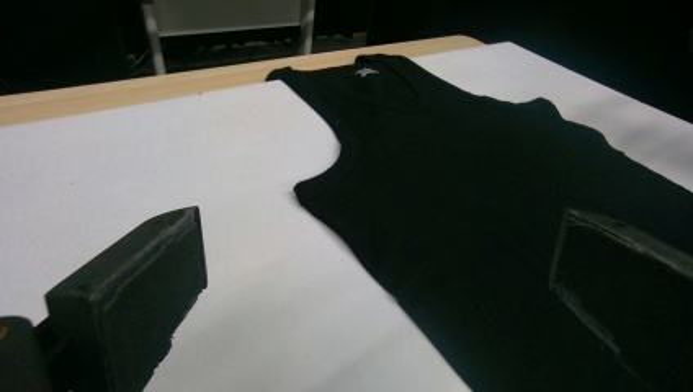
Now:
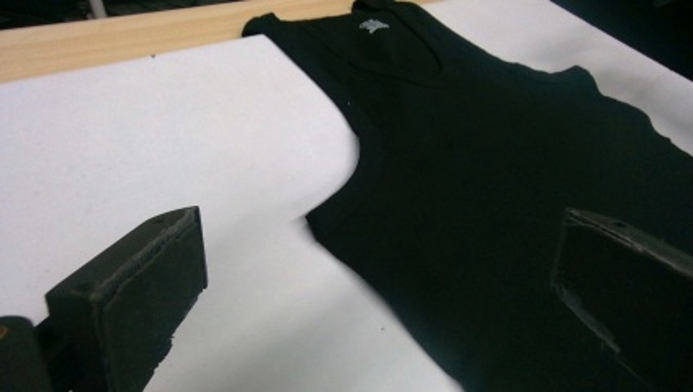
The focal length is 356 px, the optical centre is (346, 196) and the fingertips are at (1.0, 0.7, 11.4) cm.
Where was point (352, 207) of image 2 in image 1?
[329, 184]
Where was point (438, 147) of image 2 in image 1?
[405, 151]
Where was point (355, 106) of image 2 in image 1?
[342, 124]
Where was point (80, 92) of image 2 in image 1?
[150, 114]
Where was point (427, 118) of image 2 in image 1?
[399, 132]
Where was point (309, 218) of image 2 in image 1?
[296, 188]
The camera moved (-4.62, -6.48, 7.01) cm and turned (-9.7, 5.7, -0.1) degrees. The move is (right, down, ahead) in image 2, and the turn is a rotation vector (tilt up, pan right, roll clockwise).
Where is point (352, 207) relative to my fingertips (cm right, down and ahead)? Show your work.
Same point in image 1: (329, 184)
Lens distortion: small
Without the rotation = (329, 184) rotated by (9.7, -5.7, 0.1) degrees = (292, 122)
Shift in y = 122 − 207 = -85 px
Pixels from centre = 122 − 196 = -74 px
Depth = (focal length × move down − pixels from centre × move ahead) / shift = (356 × (-6.48) − (-74) × 7.01) / (-85) = (-2306.88 − (-518.74)) / (-85) = -1788.14 / (-85) = 21.0 cm
Right of the camera = (x − centre x) × depth / focal length = (352 − 346) × 21.0 / 356 = 0.4 cm
Down from the camera = (y − centre y) × depth / focal length = (207 − 196) × 21.0 / 356 = 0.6 cm
Offset = (right, down, depth) − fingertips = (0.4, 0.6, 21.0) − (1.0, 0.7, 11.4) = (-0.6, -0.1, 9.6) cm
Between the fingers? no
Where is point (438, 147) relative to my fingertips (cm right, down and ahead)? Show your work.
Same point in image 1: (405, 151)
Lens distortion: small
Without the rotation = (405, 151) rotated by (9.7, -5.7, 0.1) degrees = (371, 89)
Shift in x = 371 − 438 = -67 px
Pixels from centre = 371 − 346 = 25 px
Depth = (focal length × move right − pixels from centre × move ahead) / shift = (356 × (-4.62) − 25 × 7.01) / (-67) = (-1644.72 − 175.25) / (-67) = -1819.97 / (-67) = 27.2 cm
Right of the camera = (x − centre x) × depth / focal length = (438 − 346) × 27.2 / 356 = 7.0 cm
Down from the camera = (y − centre y) × depth / focal length = (147 − 196) × 27.2 / 356 = -3.7 cm
Offset = (right, down, depth) − fingertips = (7.0, -3.7, 27.2) − (1.0, 0.7, 11.4) = (6.0, -4.4, 15.8) cm
Between the fingers? no
